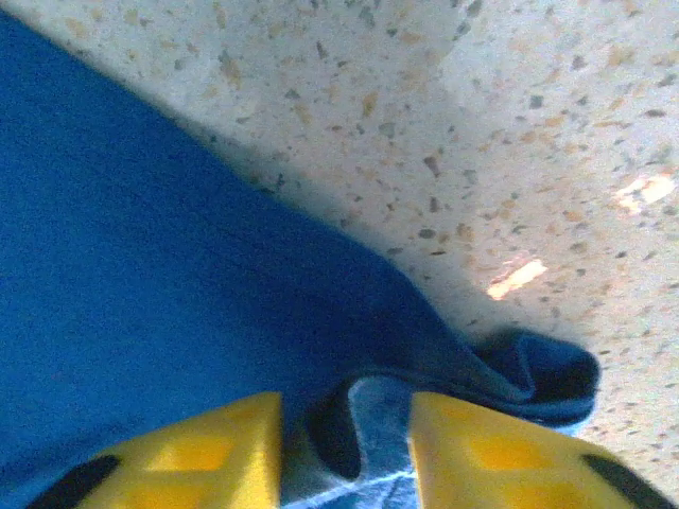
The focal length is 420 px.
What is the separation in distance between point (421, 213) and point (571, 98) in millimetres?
35

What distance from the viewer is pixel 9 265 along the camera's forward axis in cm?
9.2

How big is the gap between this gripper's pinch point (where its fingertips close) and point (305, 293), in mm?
28

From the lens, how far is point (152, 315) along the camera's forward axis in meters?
0.098

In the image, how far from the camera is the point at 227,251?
0.295ft

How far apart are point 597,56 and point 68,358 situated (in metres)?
0.135

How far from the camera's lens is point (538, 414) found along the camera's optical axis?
0.311ft

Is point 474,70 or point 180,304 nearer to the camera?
point 474,70

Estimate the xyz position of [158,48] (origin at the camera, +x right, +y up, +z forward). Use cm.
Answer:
(-3.3, 3.8, 7.4)

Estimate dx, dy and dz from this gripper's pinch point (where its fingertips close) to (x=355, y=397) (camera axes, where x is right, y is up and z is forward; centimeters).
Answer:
(0.2, 0.1, 0.8)

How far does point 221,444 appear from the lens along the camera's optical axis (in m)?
0.069

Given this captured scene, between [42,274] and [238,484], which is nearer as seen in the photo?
[238,484]

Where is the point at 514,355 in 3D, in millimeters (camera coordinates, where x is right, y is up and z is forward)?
(42, -23, 100)

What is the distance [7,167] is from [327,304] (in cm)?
7.1

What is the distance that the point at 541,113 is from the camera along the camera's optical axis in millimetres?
77

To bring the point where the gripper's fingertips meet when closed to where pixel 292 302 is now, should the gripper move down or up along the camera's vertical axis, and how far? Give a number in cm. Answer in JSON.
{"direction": "up", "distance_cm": 2.5}

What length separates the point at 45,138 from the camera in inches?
3.11

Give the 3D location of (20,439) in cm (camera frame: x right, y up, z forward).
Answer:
(-9.3, -5.2, 11.9)

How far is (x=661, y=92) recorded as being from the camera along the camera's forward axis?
7.4cm

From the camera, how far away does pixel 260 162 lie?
85mm

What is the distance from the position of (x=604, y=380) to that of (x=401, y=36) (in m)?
0.102

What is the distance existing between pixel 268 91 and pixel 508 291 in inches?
2.72

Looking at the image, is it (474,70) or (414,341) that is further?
(414,341)

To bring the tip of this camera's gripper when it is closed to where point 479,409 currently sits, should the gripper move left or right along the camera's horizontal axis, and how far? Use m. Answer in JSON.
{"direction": "right", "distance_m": 0.025}

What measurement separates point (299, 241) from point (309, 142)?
20 millimetres
